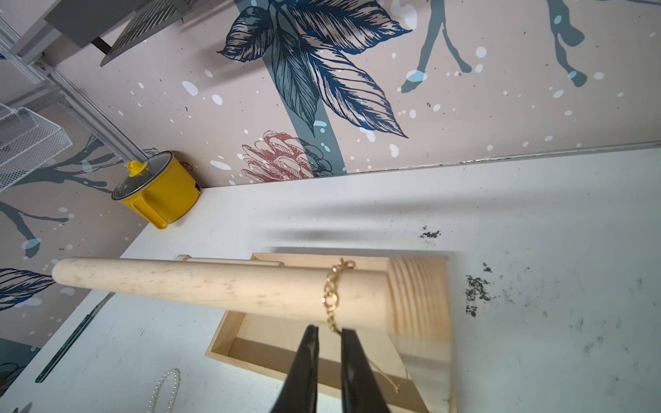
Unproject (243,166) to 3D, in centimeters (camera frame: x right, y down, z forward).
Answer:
(-23.2, -9.6, 63.3)

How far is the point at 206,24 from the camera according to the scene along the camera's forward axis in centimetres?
40.2

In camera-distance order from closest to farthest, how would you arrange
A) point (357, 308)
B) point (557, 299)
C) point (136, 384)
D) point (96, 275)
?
point (357, 308) < point (96, 275) < point (557, 299) < point (136, 384)

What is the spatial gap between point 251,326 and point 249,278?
315mm

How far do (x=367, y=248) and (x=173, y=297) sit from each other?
30.0cm

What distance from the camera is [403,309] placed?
0.06 meters

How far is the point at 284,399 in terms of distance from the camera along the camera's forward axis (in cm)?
6.1

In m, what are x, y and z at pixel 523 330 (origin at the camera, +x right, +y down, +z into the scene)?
(0.205, 0.125, 0.243)

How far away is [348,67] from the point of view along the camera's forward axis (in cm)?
38.9

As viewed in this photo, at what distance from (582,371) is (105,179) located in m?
0.99

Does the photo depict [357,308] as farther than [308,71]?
No

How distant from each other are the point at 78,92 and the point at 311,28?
64.8 centimetres

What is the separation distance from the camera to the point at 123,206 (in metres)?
0.69

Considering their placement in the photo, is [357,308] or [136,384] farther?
[136,384]

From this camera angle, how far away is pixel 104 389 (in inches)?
14.90

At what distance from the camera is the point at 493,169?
382mm

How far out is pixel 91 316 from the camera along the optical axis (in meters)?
0.50

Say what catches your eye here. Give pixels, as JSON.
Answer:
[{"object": "gold chain necklace", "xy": [330, 297]}]
